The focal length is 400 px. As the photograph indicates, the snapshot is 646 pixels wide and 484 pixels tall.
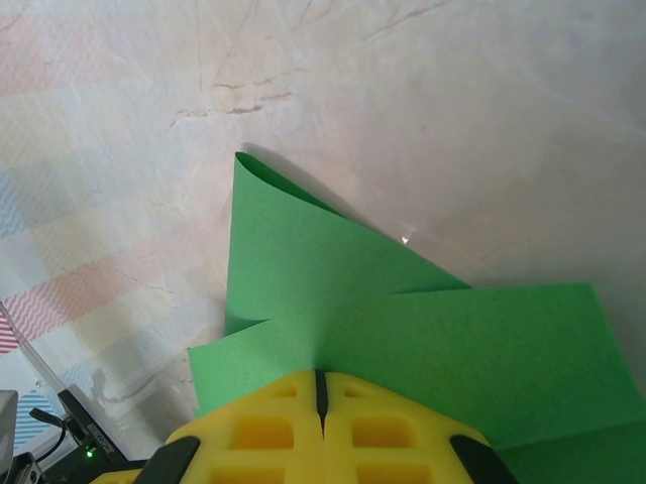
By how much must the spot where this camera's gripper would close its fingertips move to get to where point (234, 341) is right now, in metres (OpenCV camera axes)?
(-0.025, -0.007, 0.019)

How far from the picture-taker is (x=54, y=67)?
118mm

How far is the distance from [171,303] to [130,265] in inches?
0.99

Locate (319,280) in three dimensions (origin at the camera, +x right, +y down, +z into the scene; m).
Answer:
(0.000, 0.008, 0.080)

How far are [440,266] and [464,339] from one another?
0.013 metres

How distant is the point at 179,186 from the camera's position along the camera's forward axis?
100mm

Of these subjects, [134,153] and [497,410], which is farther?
[134,153]

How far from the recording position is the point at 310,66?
0.060 metres

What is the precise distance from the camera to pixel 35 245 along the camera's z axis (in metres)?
0.236

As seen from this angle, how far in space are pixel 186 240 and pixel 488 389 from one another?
8.2 centimetres

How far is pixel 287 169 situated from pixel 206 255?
0.044 meters

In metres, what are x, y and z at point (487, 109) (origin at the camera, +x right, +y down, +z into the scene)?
(0.020, -0.016, 0.047)

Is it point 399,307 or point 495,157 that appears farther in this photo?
point 399,307

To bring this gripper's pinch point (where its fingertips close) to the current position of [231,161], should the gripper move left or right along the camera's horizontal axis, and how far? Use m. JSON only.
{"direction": "left", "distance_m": 0.019}

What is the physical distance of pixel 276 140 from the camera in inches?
2.81

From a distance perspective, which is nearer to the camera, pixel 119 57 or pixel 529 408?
pixel 529 408

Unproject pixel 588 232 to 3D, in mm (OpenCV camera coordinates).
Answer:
(31, -1, 45)

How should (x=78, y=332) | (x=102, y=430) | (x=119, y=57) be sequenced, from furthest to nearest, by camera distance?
1. (x=102, y=430)
2. (x=78, y=332)
3. (x=119, y=57)

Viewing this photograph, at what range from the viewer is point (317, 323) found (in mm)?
85

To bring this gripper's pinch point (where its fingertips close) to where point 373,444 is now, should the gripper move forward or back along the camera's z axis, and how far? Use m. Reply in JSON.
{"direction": "back", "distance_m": 0.022}

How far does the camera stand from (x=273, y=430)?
7.1 centimetres

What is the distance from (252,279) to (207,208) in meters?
0.020

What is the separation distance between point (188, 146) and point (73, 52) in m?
0.050

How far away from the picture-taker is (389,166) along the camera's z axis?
0.059 meters

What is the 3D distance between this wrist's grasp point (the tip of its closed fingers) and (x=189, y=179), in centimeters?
6.0

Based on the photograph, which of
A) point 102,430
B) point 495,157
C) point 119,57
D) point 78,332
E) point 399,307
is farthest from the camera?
point 102,430

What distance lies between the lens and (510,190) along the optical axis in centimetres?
4.9
